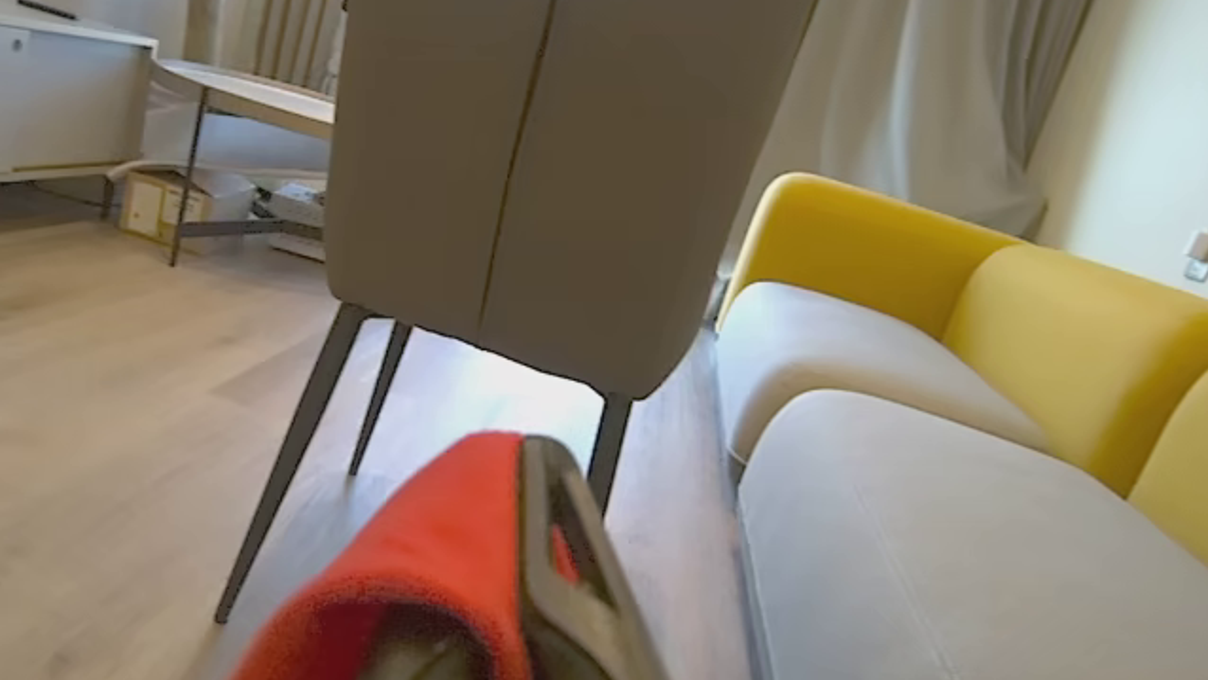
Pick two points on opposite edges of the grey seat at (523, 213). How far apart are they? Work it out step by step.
True size ≈ 36.8 cm
Edge pixels: (331, 175), (717, 253)
Size in pixels = √((717 − 331)² + (253 − 175)²) = 394 px
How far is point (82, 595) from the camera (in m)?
1.05
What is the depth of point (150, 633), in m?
1.02
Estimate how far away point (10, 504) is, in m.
1.17
